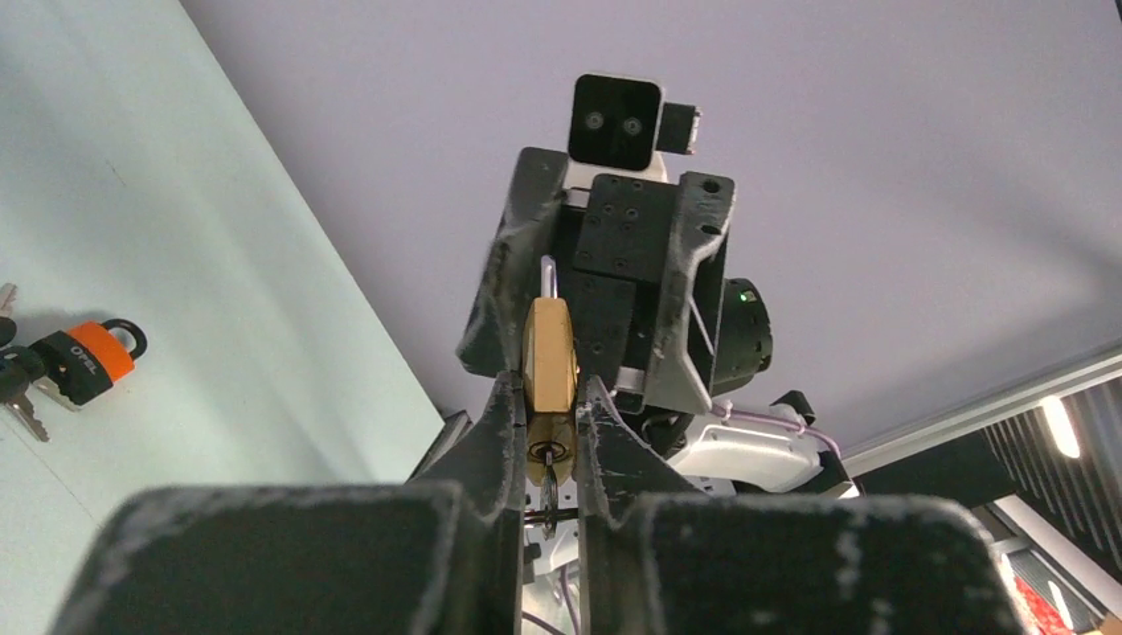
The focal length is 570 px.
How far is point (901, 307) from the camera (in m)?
0.74
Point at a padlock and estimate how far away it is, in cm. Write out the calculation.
Pixel: (87, 357)
Edges: (49, 379), (137, 327)
Apparent size = √((137 - 49)² + (379 - 327)²) = 102 px
Real size ≈ 7.0 cm
Depth = focal length × real size / apparent size = 570 × 7.0 / 102 = 39.1 cm
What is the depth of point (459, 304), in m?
0.80
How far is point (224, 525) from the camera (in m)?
0.03
